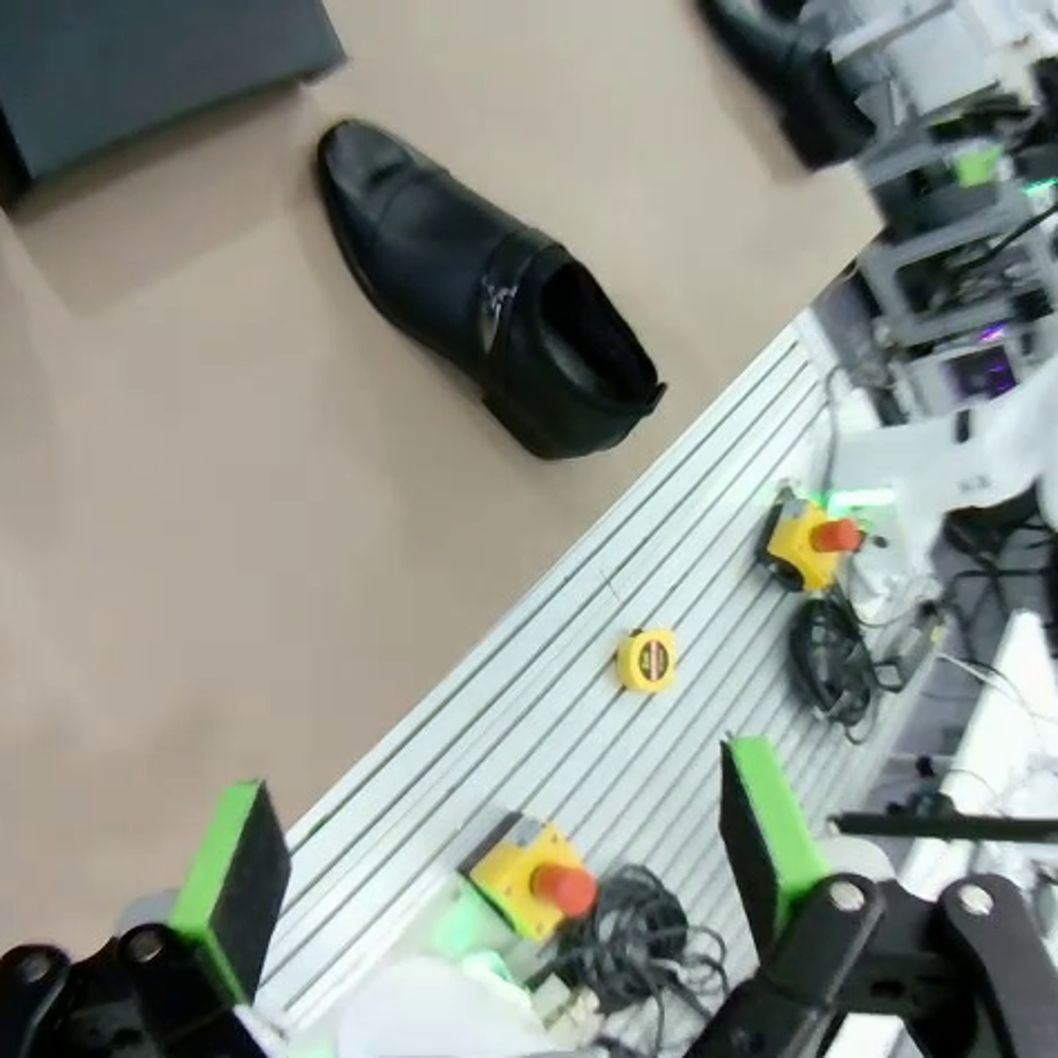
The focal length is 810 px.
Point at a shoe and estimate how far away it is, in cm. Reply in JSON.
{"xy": [448, 267], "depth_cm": 46.3}
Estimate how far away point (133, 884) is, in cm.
37.8
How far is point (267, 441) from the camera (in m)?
0.449
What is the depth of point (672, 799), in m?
0.781
